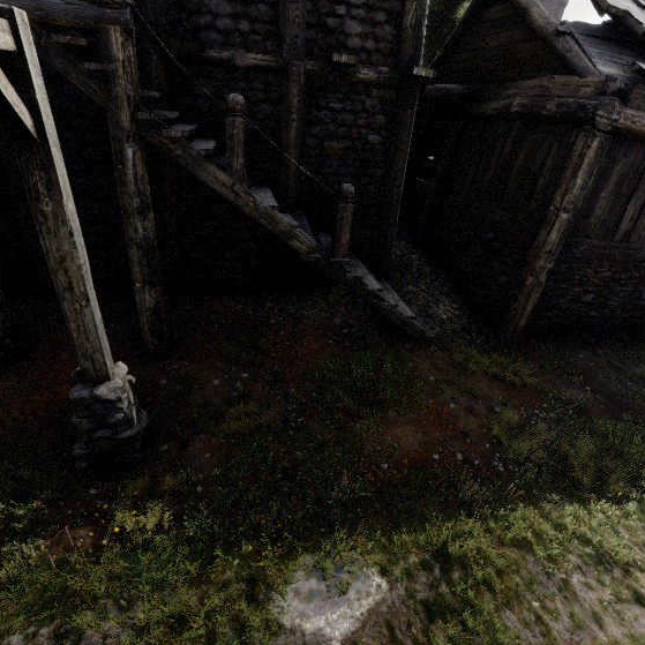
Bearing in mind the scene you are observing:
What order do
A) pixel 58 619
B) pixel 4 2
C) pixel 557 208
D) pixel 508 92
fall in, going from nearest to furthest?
1. pixel 58 619
2. pixel 4 2
3. pixel 557 208
4. pixel 508 92

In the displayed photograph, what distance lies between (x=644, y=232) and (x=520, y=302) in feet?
10.9

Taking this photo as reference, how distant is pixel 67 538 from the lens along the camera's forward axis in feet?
13.7

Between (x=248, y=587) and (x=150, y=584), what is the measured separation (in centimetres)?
99

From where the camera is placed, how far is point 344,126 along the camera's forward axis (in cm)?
789

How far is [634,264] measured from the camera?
8.64 metres

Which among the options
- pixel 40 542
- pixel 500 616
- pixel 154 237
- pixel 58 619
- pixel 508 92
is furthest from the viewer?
pixel 508 92

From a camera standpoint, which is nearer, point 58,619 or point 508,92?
point 58,619

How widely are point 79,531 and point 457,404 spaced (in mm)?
5990

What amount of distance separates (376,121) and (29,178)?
22.0ft

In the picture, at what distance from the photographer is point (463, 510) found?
15.8 feet

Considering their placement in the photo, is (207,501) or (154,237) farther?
(154,237)

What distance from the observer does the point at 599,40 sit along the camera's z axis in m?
7.70

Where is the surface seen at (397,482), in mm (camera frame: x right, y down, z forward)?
(1062, 2261, 5152)

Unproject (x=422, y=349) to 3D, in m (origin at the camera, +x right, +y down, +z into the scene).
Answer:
(2.26, 0.60, 8.21)

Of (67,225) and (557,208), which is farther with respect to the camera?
(557,208)

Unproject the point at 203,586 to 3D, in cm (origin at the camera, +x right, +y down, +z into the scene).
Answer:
(-122, 273, 384)

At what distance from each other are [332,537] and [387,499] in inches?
36.9

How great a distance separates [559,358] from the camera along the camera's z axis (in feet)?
27.2

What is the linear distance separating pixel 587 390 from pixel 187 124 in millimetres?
9578

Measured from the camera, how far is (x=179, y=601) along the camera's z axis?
3665 mm

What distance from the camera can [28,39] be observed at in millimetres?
3054

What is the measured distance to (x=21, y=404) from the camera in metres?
5.76
